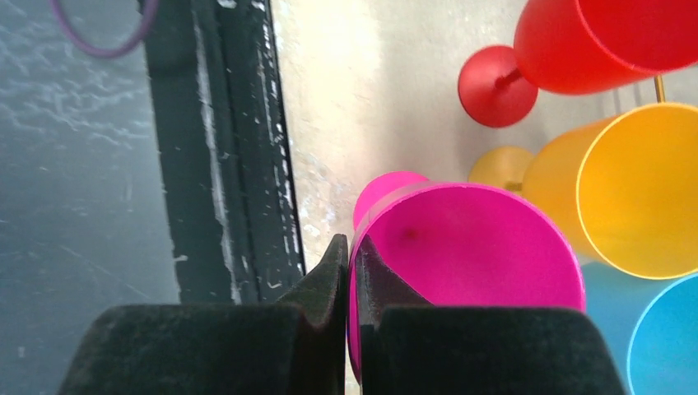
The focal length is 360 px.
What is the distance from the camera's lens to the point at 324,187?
1.067 feet

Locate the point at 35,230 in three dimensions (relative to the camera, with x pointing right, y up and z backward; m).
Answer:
(-0.282, -0.024, -0.312)

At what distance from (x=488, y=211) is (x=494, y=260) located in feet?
0.09

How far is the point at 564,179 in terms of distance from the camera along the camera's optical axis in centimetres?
17.4

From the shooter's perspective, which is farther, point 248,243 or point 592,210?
point 248,243

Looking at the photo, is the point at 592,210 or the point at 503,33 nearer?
the point at 592,210

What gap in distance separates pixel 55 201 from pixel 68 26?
153 mm

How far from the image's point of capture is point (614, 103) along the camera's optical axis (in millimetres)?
329

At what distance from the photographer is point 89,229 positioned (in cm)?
31.3

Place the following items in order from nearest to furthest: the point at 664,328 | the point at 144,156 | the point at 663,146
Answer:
the point at 663,146, the point at 664,328, the point at 144,156

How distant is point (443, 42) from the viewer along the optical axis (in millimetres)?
323

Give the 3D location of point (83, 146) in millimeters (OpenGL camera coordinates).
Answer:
(-240, 50, -311)

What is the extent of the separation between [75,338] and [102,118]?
0.647 ft

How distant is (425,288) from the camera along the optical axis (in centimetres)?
16.6

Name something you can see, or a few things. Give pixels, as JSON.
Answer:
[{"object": "pink glass", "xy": [461, 263]}]

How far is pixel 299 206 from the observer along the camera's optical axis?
0.33 meters

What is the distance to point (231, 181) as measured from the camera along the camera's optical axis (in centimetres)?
31.7

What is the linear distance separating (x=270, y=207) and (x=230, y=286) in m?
0.08
